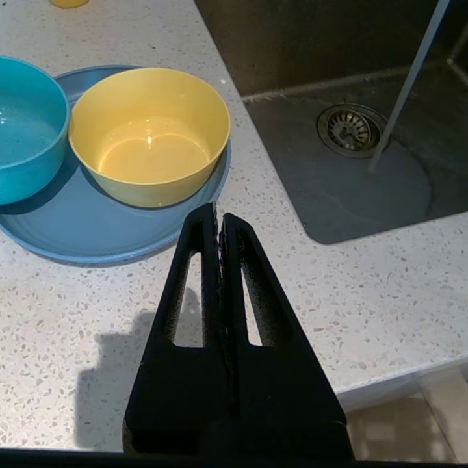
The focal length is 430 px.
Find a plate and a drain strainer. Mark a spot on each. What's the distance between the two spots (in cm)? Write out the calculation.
Plate: pixel (72, 225), depth: about 32.1 cm
Drain strainer: pixel (350, 122), depth: about 66.3 cm
Difference across the image: about 39.3 cm
Depth difference = 66.3 - 32.1 = 34.2 cm
Total distance = sqrt(difference across the image^2 + depth difference^2) = sqrt(39.3^2 + 34.2^2) = 52.1 cm
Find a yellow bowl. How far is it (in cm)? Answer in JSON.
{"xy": [150, 116], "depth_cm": 36.2}
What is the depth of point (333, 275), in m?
0.305
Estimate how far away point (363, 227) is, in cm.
58.2
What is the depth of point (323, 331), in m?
0.284
